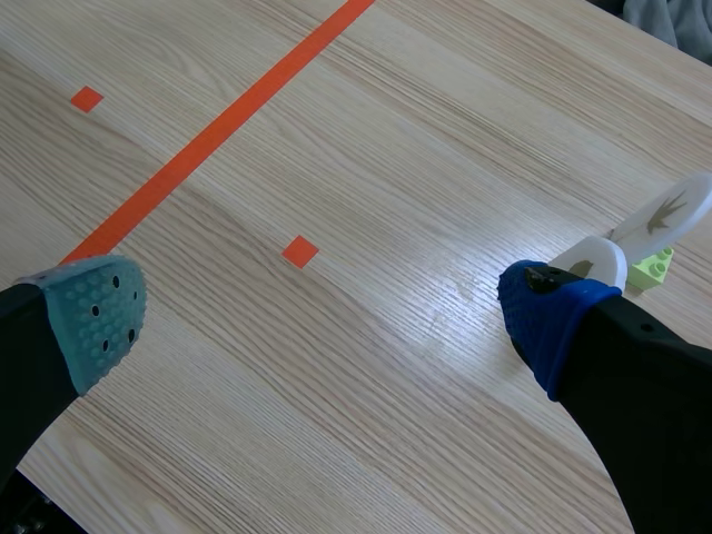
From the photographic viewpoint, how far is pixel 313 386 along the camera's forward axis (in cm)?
28.7

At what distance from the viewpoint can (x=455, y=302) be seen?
318 mm

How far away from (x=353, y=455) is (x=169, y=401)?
4.80 inches

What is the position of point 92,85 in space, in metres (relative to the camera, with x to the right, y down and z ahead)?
(-0.222, -0.148, 0.353)

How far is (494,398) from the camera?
29.6 cm

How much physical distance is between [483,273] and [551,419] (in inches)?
4.40

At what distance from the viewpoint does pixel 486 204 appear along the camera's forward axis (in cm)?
35.0

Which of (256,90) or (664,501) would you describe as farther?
(256,90)

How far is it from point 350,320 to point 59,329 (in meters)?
0.23

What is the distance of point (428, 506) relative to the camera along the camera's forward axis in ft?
0.88

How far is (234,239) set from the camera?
0.32m

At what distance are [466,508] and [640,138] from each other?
1.136 feet

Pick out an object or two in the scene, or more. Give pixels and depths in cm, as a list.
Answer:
- green block (652, 265): 31.5 cm

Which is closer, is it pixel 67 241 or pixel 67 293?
pixel 67 293

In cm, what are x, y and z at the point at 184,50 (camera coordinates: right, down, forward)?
(-15.6, -18.7, 37.5)

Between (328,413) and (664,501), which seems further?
(328,413)

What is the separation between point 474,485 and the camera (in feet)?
0.90

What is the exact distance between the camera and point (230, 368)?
0.939ft
